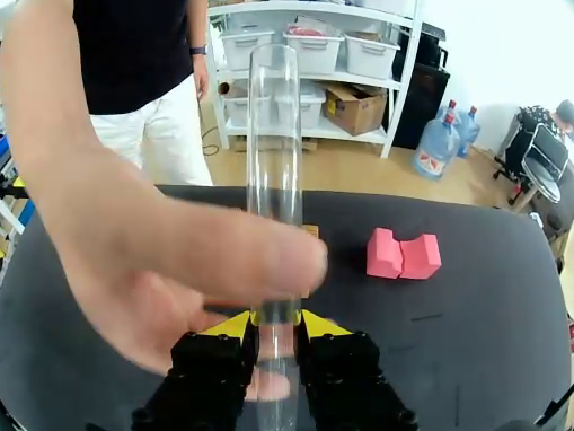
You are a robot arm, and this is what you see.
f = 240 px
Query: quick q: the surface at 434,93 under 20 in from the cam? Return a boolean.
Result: False
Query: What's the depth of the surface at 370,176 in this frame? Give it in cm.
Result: 147.3 cm.
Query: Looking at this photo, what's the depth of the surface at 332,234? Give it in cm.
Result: 29.4 cm.
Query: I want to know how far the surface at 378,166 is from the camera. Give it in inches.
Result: 60.5 in.
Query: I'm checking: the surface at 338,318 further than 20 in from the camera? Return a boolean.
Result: False
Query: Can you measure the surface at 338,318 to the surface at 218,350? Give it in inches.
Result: 7.5 in.
